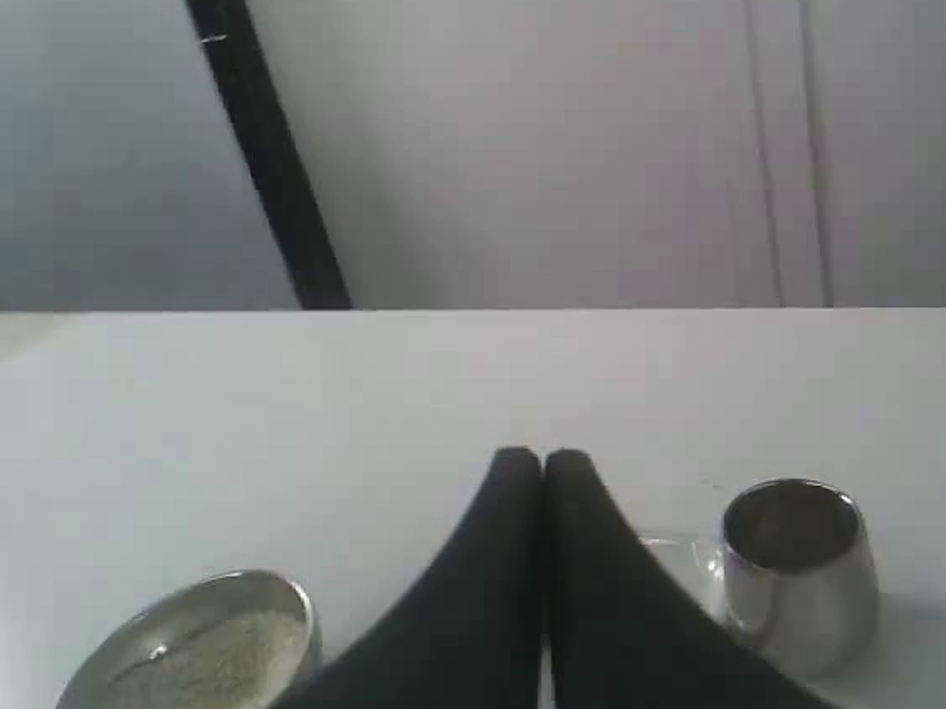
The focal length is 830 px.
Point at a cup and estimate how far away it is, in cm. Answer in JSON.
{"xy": [798, 573], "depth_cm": 40.0}
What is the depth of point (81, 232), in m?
1.45
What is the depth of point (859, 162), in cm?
97.4
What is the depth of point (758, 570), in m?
0.41
